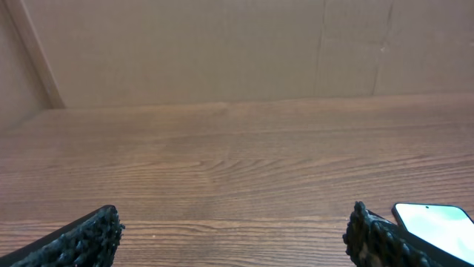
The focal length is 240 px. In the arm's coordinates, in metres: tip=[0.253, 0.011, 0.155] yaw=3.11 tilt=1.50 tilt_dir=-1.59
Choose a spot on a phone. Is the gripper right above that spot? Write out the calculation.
Phone: pixel (440, 223)
Where the gripper would land: below the picture
Error right in the picture ≈ 0.219 m
Error up in the picture ≈ 0.116 m
Picture right, in the arm's axes = (cos(yaw), sin(yaw)) = (cos(3.11), sin(3.11)) = (-1.000, 0.032)
Picture up, in the arm's axes = (-sin(yaw), cos(yaw)) = (-0.032, -1.000)
Move = error right · picture right + error up · picture up = 0.219 · (-1.000, 0.032) + 0.116 · (-0.032, -1.000) = (-0.223, -0.109) m
Goal = tip + move = (0.253, 0.011) + (-0.223, -0.109) = (0.030, -0.098) m
Length of the move = √((-0.223)² + (-0.109)²) = 0.248 m
Lined up (within 0.02 m)? 0.248 ≥ 0.02, so no
